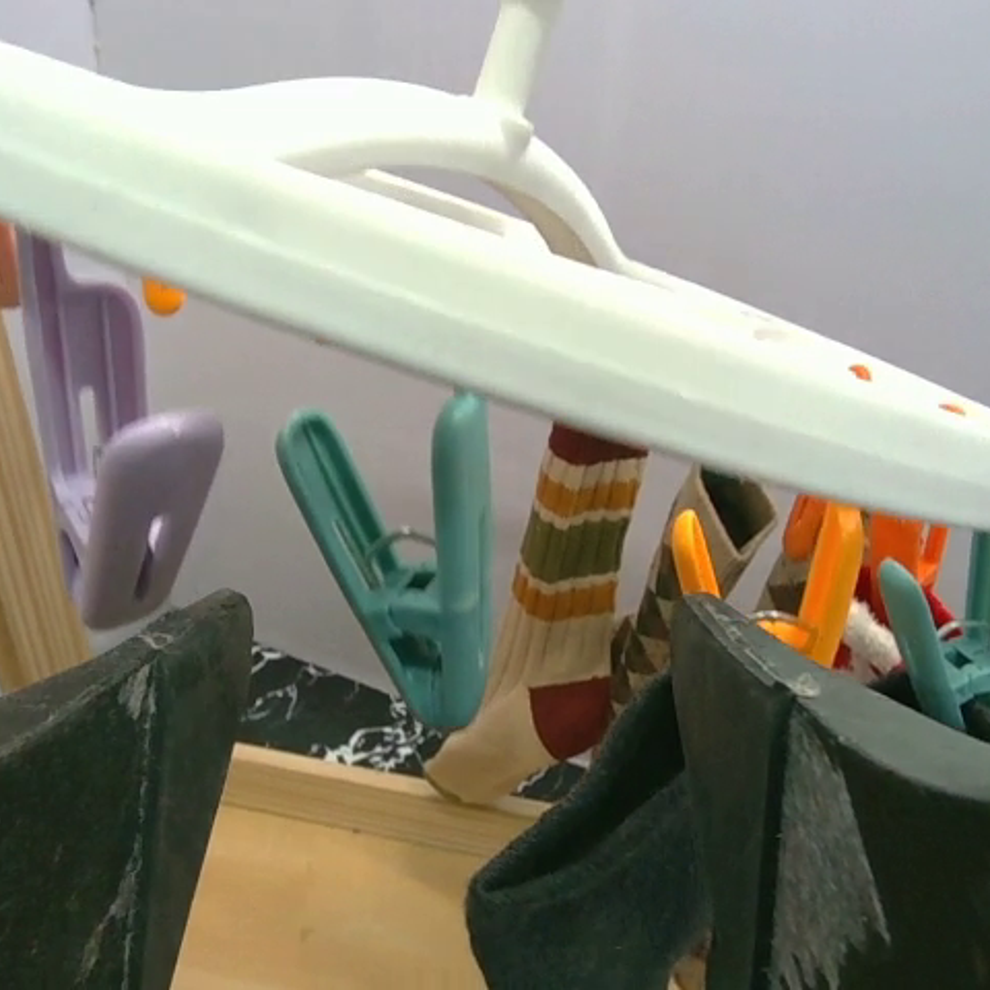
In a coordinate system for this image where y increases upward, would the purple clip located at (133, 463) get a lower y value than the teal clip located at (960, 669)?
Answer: no
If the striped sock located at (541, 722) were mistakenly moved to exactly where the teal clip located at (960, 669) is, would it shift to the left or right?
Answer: right
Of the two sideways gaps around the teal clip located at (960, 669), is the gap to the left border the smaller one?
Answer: no
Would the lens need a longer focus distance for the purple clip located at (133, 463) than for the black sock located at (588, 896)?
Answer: no
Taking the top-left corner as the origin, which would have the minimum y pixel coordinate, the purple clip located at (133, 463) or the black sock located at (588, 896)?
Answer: the purple clip
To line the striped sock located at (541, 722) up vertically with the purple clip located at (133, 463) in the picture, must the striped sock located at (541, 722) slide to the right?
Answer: no
